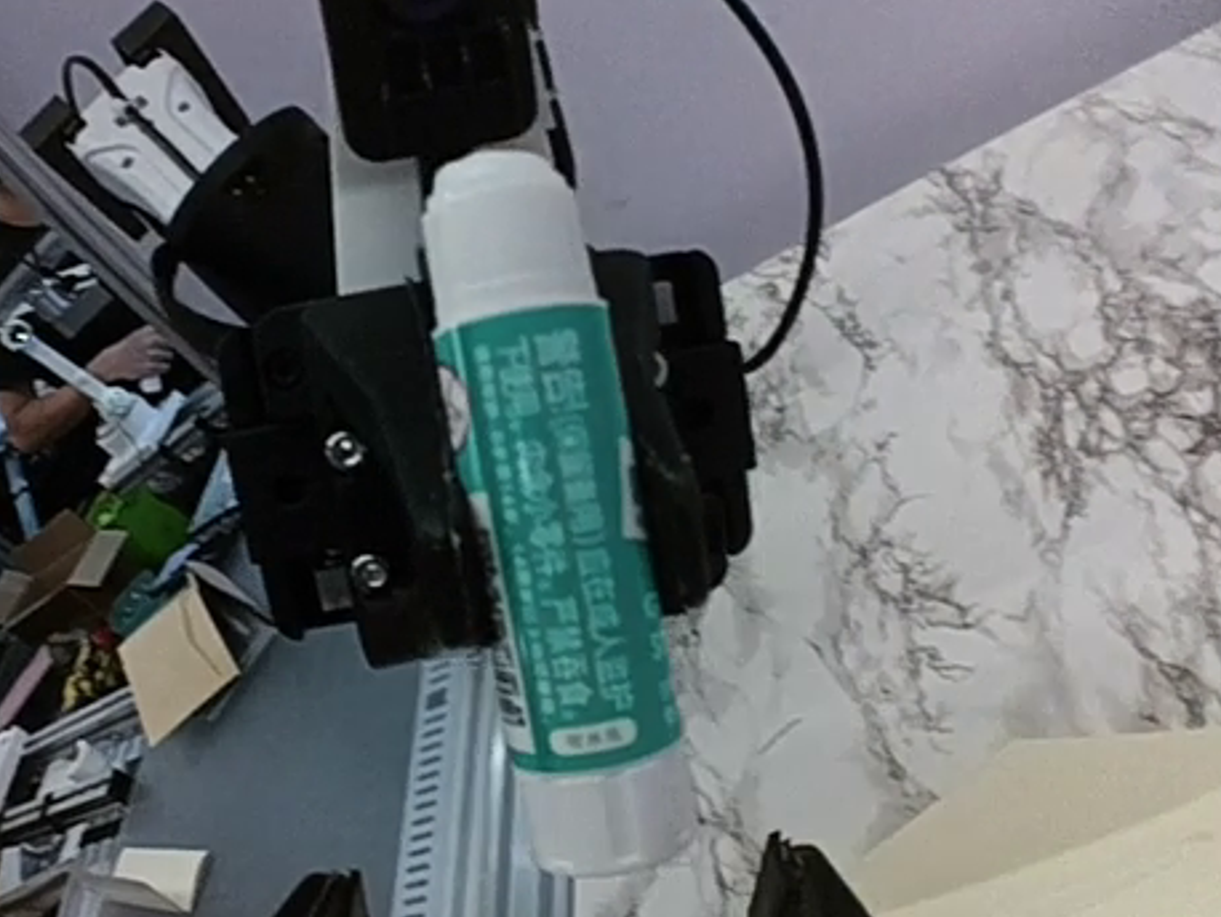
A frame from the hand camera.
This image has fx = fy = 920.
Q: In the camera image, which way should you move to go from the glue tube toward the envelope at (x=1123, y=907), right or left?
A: right
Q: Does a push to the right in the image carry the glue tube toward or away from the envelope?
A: toward
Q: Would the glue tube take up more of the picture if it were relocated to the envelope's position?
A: no
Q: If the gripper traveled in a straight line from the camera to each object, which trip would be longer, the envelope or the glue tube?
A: the envelope
